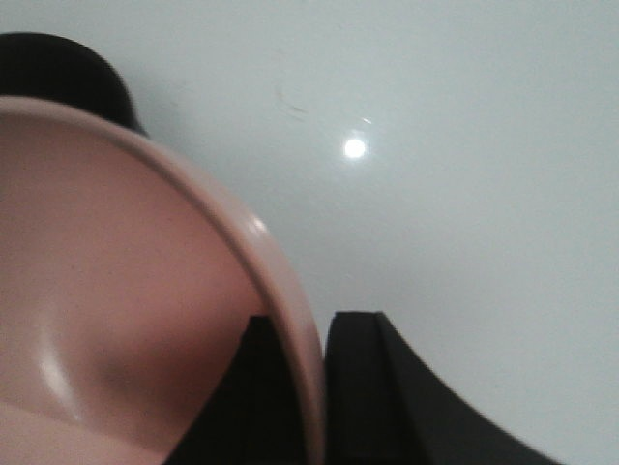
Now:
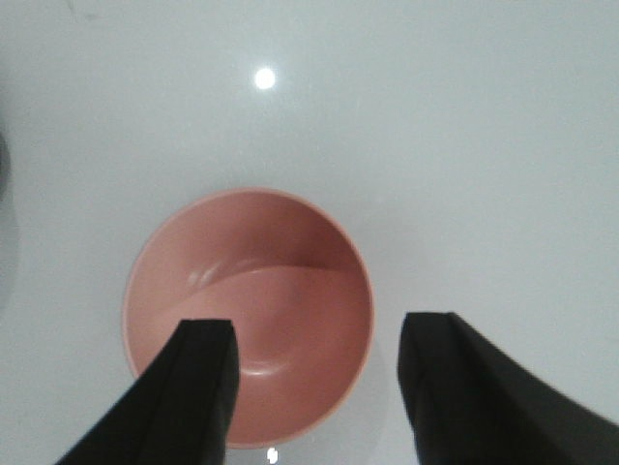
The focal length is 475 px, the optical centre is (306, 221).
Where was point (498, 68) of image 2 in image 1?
out of view
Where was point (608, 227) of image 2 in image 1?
out of view
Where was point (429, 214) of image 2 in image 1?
out of view
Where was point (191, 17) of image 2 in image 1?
[397, 112]
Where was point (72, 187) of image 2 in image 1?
hidden
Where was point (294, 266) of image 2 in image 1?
hidden
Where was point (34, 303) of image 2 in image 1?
hidden
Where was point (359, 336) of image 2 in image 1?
out of view
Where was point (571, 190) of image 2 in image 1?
out of view
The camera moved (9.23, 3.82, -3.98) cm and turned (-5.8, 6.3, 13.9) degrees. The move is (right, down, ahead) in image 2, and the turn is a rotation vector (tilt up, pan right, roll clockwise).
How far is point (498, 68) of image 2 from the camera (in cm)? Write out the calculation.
Match in image 1: out of view, so can't triangulate
Estimated depth: about 35.2 cm
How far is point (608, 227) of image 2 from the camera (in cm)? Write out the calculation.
Match in image 1: out of view, so can't triangulate
Estimated depth: about 32.1 cm
